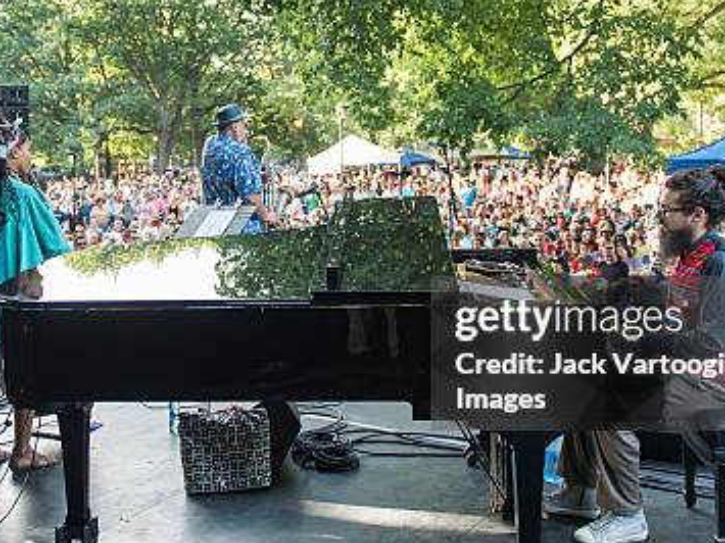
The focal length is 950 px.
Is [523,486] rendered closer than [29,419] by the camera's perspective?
Yes

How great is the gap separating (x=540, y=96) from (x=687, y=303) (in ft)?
26.8

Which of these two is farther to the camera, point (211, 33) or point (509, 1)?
point (211, 33)

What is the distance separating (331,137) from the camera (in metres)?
40.2

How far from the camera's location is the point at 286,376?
136 inches

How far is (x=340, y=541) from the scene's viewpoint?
429cm

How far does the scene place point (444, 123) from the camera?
10926 mm

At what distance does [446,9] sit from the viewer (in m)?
10.2

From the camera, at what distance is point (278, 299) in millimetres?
3470

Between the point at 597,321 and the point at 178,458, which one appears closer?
the point at 597,321

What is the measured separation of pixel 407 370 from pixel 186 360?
0.81m

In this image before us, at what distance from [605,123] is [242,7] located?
4479mm

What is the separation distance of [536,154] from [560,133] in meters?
0.37

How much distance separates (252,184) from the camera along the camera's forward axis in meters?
6.33

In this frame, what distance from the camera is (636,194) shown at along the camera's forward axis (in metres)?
17.6

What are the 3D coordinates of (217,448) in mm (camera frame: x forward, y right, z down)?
(4814, -732, 888)

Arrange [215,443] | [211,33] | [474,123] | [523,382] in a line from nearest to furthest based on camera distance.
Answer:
[523,382] → [215,443] → [474,123] → [211,33]

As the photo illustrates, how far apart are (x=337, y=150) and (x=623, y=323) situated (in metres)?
19.4

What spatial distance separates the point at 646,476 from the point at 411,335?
2.39m

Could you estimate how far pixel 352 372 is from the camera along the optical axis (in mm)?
3428

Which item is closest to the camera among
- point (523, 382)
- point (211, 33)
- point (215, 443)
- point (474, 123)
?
point (523, 382)

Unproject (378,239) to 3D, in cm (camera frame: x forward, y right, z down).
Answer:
(453, 8, -15)

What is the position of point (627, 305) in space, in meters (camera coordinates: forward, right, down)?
(3.73, 1.02, 0.13)
